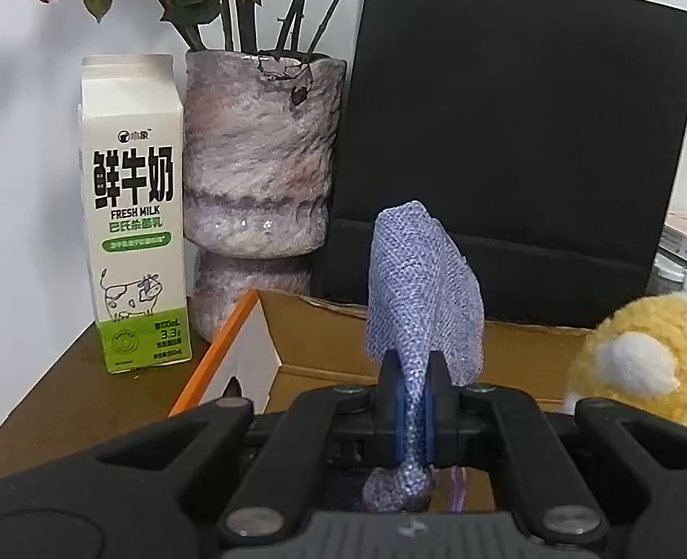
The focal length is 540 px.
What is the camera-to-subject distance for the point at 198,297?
441 millimetres

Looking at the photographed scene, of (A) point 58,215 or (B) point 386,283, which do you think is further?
(A) point 58,215

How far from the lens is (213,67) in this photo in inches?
13.44

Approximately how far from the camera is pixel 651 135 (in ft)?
1.08

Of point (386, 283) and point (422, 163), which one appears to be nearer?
point (386, 283)

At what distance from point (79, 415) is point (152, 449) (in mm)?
313

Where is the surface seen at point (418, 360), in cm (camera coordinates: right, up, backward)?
(1.9, -2.1, -13.5)

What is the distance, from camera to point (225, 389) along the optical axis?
319 millimetres

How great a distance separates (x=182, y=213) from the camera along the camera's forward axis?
392 millimetres

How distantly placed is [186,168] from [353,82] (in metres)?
0.14

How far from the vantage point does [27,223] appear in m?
0.55

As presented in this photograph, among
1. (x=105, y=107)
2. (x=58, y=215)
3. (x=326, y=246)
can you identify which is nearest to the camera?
(x=105, y=107)

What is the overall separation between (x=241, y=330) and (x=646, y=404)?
270 millimetres

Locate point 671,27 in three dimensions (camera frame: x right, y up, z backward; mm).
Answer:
(227, 175, -297)

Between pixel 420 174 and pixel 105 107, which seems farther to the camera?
pixel 420 174

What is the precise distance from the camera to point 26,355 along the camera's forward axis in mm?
623

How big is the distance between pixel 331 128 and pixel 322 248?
9.0 centimetres

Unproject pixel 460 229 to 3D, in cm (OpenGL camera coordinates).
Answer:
(8.5, 3.6, -38.5)

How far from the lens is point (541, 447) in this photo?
78 mm

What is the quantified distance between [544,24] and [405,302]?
275mm

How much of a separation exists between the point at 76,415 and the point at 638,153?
0.44 m

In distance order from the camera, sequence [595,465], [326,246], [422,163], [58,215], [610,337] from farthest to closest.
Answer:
[58,215] > [326,246] > [422,163] > [610,337] > [595,465]

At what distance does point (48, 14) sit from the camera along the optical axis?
0.45 meters
